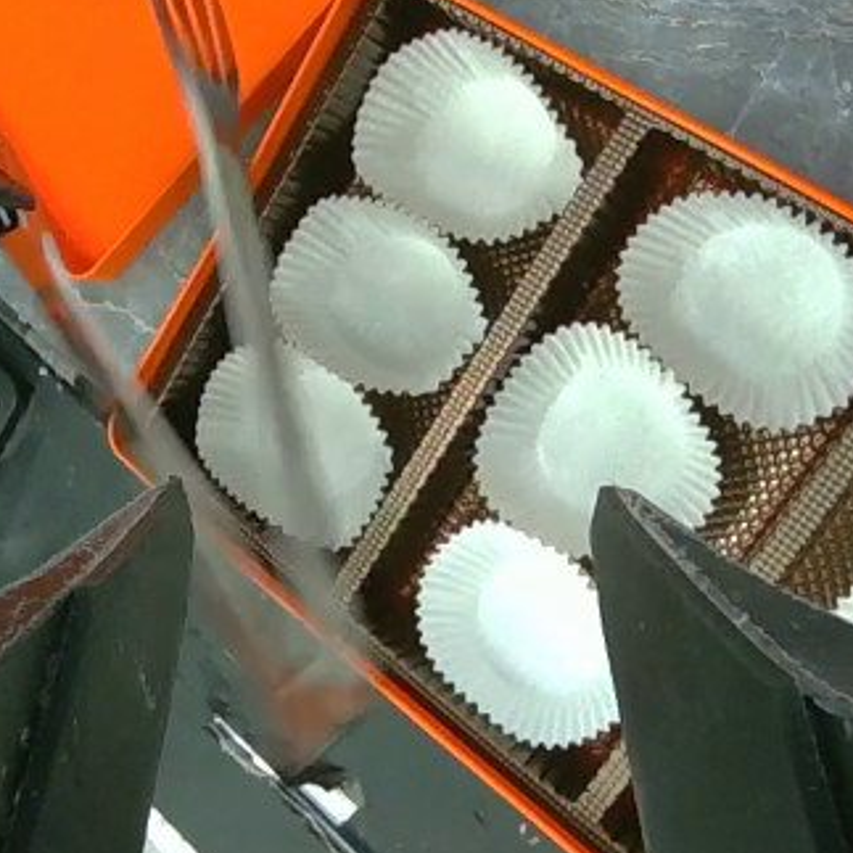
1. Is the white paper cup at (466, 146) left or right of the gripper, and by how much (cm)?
Best guess: 2.4 cm right.
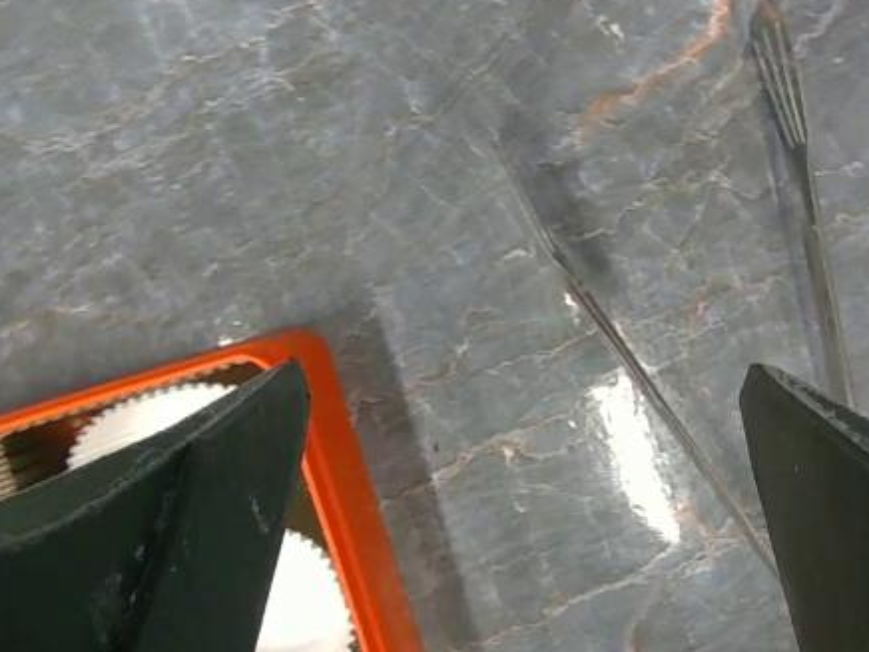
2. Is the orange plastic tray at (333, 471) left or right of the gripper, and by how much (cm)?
Best guess: 6.5 cm left.
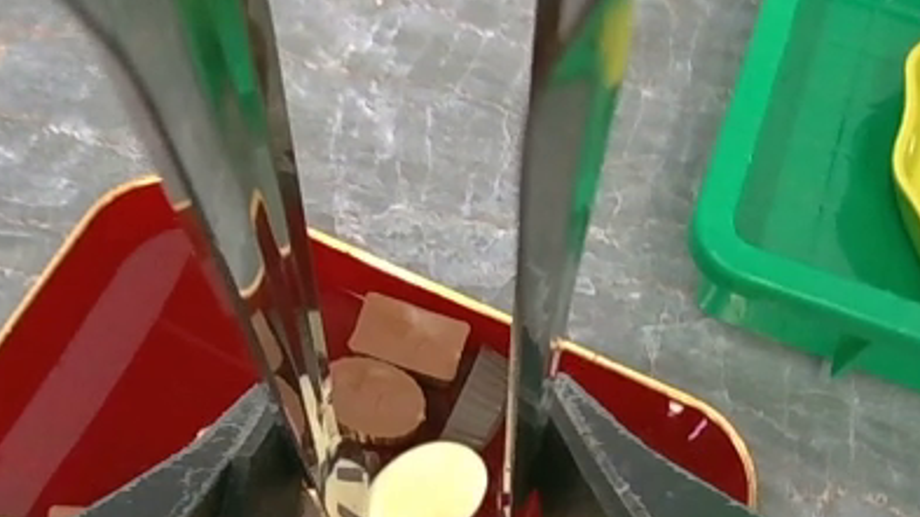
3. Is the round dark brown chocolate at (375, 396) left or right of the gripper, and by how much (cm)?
Best guess: 1.5 cm left.
